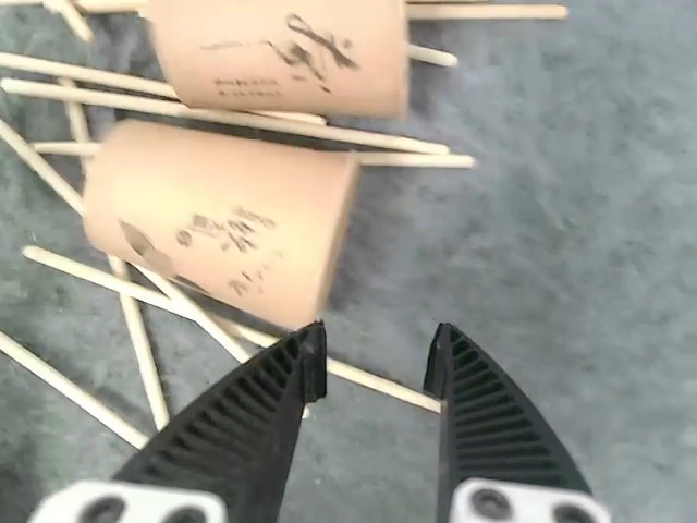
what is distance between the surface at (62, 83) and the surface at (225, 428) 195 millimetres.
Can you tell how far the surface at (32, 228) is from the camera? 219 millimetres.
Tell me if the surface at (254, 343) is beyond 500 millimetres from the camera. Nope.
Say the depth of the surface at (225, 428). 93 millimetres.
